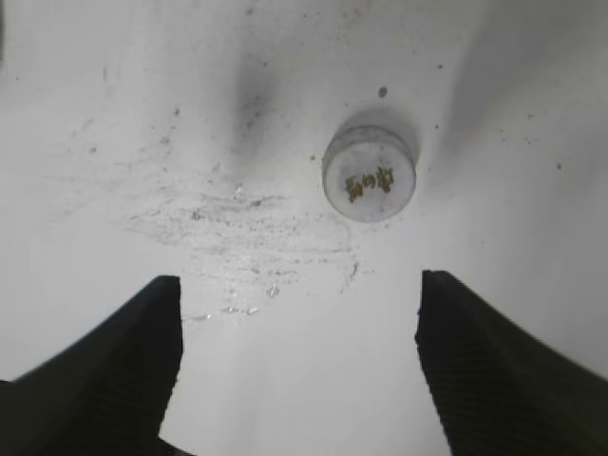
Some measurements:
From the spot at (x=541, y=34), how far is the cap at (x=370, y=173)?
Answer: 61 millimeters
depth of the cap at (x=370, y=173)
Answer: 143 millimeters
What distance is the spot at (x=389, y=173) from the camera at?
Answer: 143 millimeters
what depth is the spot at (x=541, y=34) at
Answer: 131 millimeters
